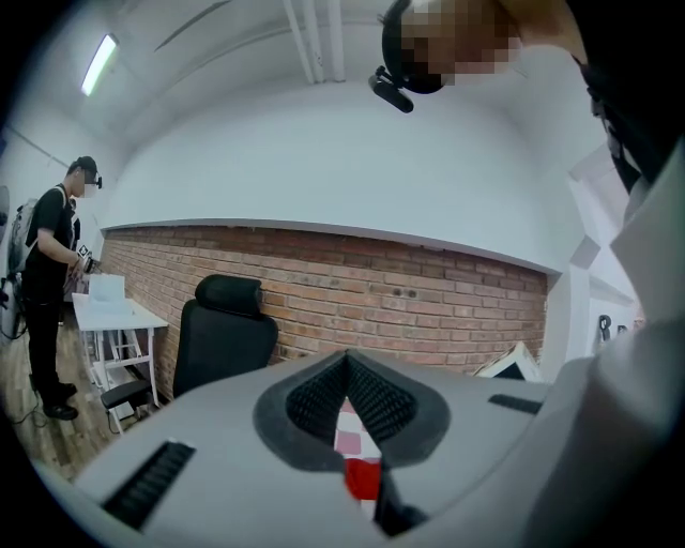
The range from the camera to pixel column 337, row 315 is 709 mm.
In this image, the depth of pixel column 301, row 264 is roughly 755 mm.
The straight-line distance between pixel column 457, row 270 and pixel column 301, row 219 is 776 mm.
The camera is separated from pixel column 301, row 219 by 644 mm.
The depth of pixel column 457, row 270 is 711 mm.
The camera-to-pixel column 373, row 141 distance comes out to 700 mm.
